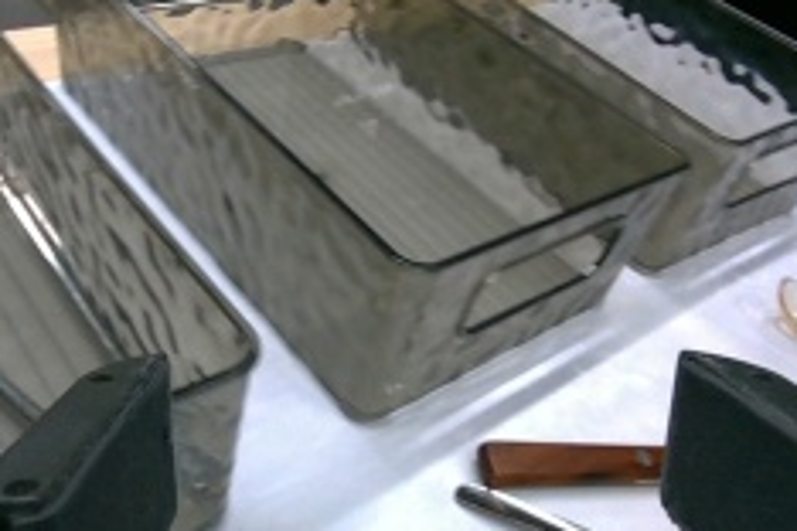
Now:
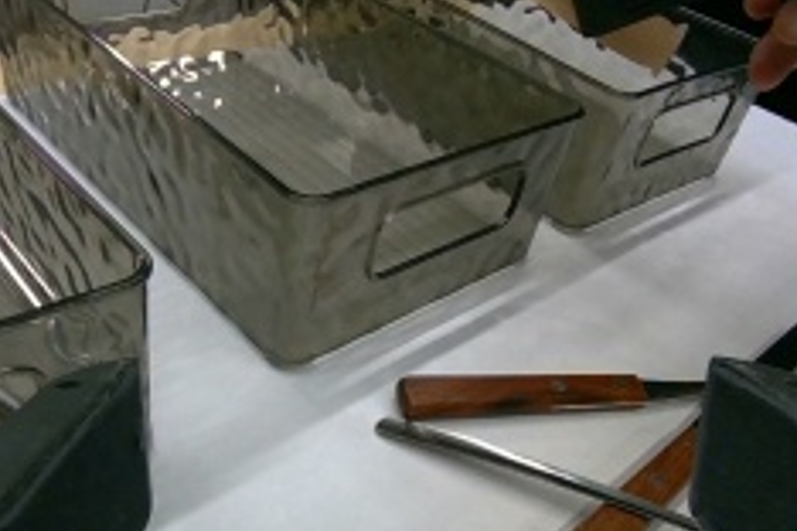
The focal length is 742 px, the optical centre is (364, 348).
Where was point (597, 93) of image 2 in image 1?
[698, 136]
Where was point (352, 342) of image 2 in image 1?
[428, 392]
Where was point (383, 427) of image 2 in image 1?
[463, 495]
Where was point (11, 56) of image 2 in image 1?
[71, 41]
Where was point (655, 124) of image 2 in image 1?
[751, 167]
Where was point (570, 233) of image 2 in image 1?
[647, 274]
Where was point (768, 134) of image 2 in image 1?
out of view
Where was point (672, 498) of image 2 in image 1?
out of view
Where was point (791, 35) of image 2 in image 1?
moved
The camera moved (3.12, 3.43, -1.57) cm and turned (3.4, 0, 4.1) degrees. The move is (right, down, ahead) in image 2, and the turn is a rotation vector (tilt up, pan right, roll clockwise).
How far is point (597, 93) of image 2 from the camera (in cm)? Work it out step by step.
Same point in image 1: (698, 136)
Lens distortion: small
With the camera's turn undone = (698, 136) rotated by (-3.4, 0, -4.1) degrees = (678, 160)
Parallax in x = 678 − 597 = 81 px
Pixels from centre = 678 − 364 = 314 px
Depth = (focal length × move right − pixels from centre × move ahead) / parallax = (742 × 3.12 − 314 × (-1.57)) / 81 = (2315.04 − (-492.98)) / 81 = 2808.02 / 81 = 34.7 cm
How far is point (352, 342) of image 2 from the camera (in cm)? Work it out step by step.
Same point in image 1: (428, 392)
Lens distortion: small
With the camera's turn undone = (428, 392) rotated by (-3.4, 0, -4.1) degrees = (433, 432)
Parallax in y = 432 − 342 = 90 px
Pixels from centre = 432 − 348 = 84 px
Depth = (focal length × move down − pixels from centre × move ahead) / parallax = (742 × 3.43 − 84 × (-1.57)) / 90 = (2545.06 − (-131.88)) / 90 = 2676.94 / 90 = 29.7 cm
